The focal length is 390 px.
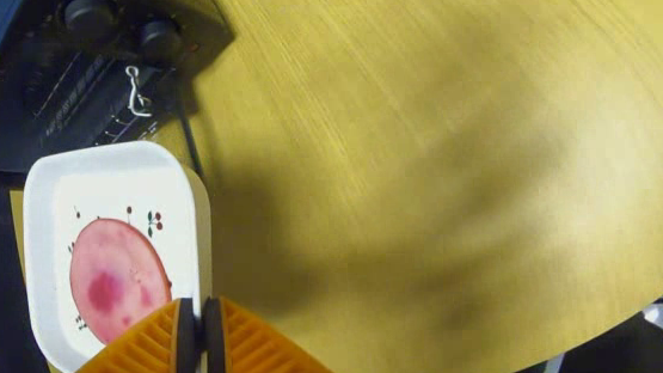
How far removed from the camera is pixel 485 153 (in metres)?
0.243

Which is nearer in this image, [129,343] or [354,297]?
[129,343]

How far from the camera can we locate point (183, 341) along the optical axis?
0.109 m

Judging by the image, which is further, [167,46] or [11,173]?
[11,173]

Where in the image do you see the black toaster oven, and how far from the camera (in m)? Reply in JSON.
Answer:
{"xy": [81, 40], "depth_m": 0.216}

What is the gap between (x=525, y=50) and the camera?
0.219 m

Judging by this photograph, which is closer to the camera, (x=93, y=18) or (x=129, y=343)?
(x=129, y=343)

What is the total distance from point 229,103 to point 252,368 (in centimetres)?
29.6

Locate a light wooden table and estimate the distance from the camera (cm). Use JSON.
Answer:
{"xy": [446, 92], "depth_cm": 25.2}

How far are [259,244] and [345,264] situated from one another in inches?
3.26

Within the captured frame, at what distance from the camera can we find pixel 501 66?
0.752ft

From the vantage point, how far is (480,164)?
0.805 ft

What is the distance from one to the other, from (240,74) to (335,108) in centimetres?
10.7

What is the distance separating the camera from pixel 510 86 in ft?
0.748

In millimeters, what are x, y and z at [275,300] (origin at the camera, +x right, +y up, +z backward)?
(-43, -115, -331)

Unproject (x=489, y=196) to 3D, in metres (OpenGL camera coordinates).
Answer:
(0.105, -0.010, -0.244)

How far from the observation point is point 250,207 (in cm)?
34.0

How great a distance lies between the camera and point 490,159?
24.2cm

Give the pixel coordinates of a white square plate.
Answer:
[99, 189]

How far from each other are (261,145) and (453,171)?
0.165m
